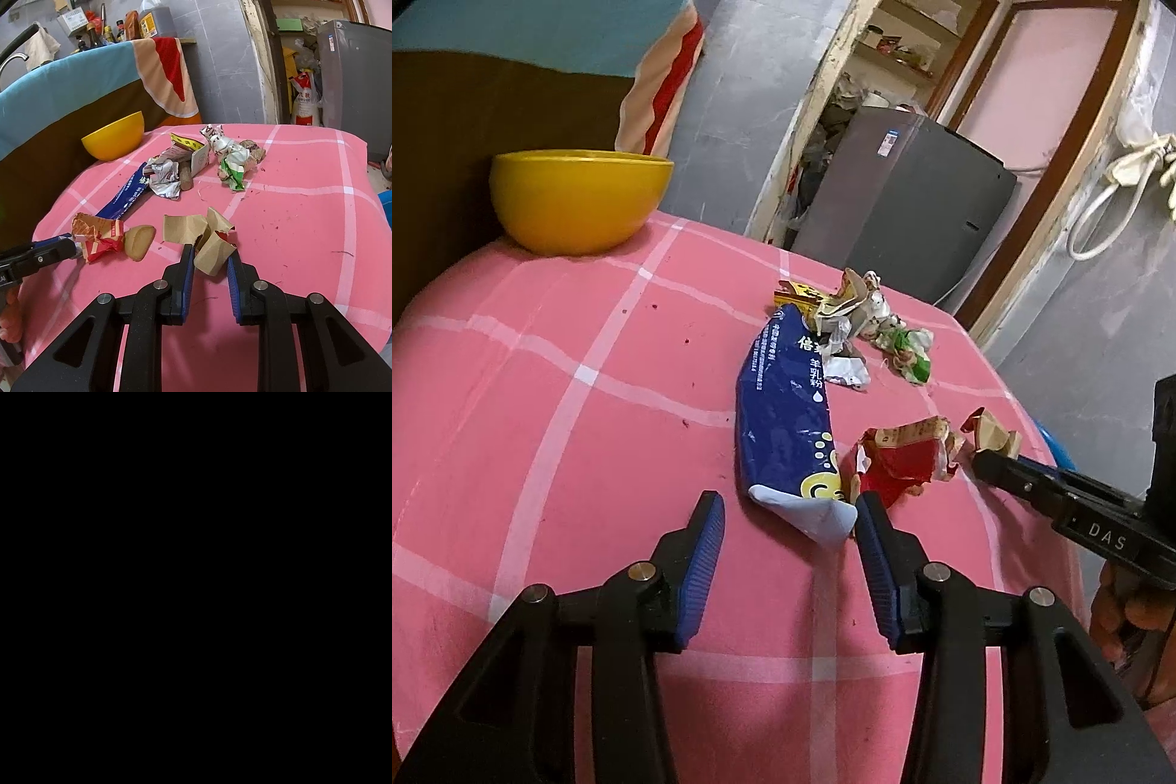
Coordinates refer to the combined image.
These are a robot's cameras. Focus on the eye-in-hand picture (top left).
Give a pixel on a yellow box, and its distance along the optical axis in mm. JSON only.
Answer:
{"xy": [185, 142], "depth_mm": 208}

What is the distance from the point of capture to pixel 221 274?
0.11m

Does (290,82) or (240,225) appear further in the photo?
(290,82)

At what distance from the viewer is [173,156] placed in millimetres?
200

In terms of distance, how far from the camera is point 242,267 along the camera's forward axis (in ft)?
0.29

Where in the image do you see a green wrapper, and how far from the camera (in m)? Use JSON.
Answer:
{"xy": [233, 172], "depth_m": 0.179}

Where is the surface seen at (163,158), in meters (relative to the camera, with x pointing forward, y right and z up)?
(0.197, -0.036, 0.040)

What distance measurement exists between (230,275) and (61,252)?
15.0 centimetres

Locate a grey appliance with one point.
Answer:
(363, 75)

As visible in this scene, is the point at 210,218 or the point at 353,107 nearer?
the point at 210,218

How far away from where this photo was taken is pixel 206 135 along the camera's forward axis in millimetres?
211

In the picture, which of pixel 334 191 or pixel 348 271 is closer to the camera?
pixel 348 271

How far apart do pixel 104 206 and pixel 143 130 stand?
190 millimetres

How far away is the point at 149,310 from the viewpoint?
6.1 centimetres

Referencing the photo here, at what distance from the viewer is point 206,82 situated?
0.62 m

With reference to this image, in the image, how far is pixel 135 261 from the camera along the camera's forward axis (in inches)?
5.66

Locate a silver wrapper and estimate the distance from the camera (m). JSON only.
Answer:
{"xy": [164, 178], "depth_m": 0.202}

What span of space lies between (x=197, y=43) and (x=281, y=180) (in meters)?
0.65

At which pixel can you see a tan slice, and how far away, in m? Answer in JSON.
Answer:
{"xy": [139, 241], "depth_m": 0.149}

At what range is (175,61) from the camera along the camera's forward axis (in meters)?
0.45

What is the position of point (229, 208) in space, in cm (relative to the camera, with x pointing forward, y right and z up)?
(16.5, 3.0, -1.1)

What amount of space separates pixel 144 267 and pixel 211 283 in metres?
0.06
